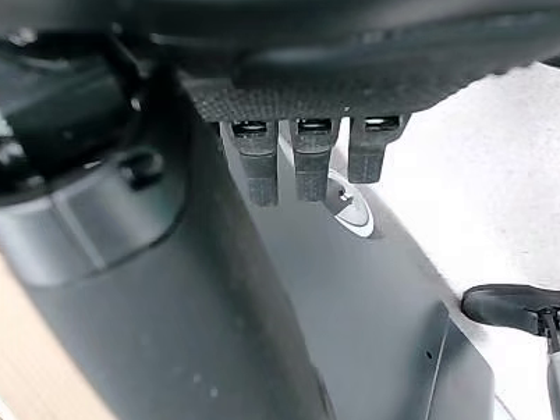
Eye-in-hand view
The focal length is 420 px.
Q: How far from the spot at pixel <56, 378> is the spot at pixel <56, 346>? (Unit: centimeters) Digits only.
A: 2.4
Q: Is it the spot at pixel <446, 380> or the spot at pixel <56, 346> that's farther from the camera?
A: spot at pixel <446, 380>
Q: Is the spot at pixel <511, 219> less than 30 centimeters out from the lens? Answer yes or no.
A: no
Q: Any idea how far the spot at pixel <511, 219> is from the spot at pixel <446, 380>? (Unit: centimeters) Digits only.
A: 25.4
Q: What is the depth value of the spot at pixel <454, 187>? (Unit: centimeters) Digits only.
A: 65.2
